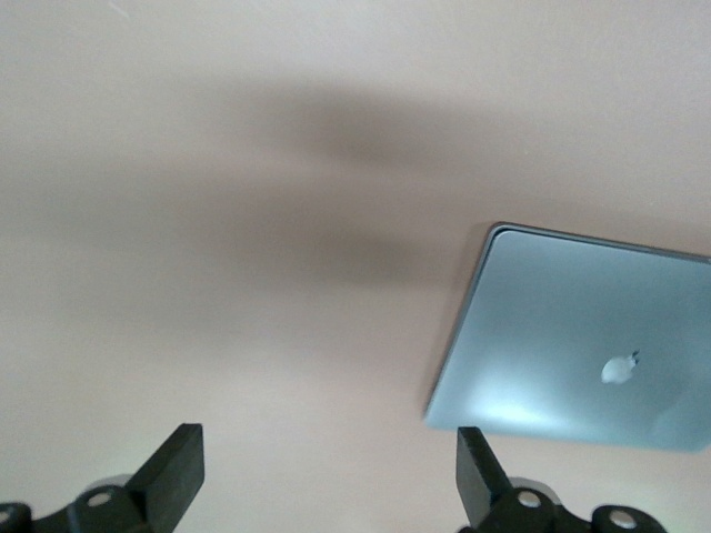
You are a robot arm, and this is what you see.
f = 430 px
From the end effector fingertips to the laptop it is 0.29 meters.
